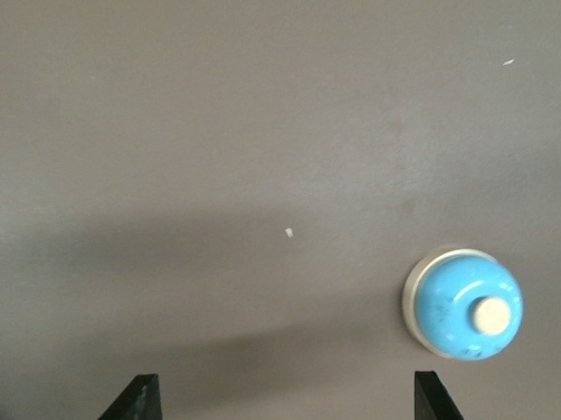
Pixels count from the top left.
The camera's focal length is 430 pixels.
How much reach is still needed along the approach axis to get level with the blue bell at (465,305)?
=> 0.064 meters
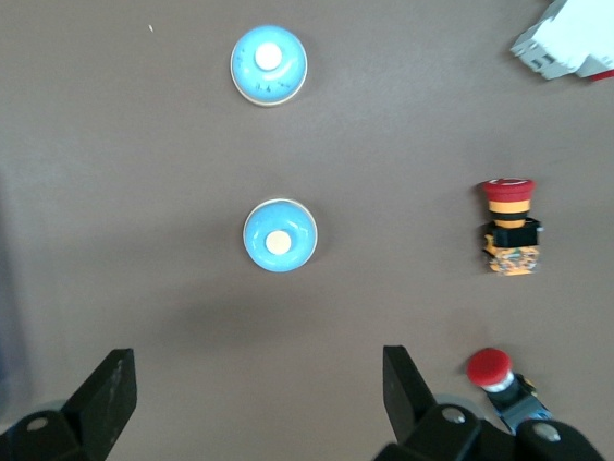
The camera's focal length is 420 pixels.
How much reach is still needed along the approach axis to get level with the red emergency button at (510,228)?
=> 0.176 meters
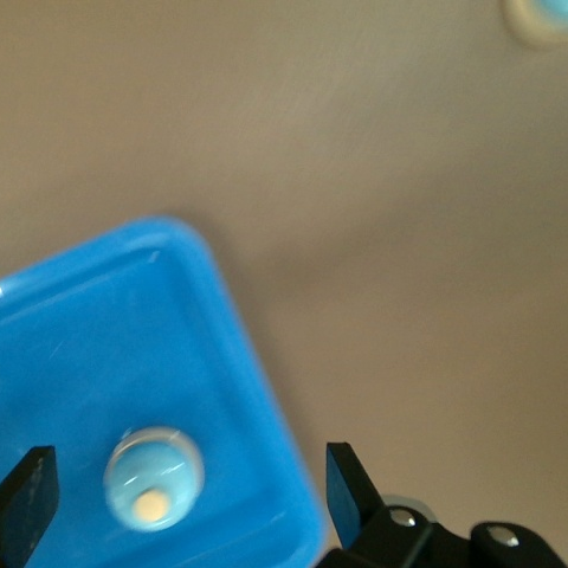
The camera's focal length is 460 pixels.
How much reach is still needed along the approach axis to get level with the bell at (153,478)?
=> 0.118 meters
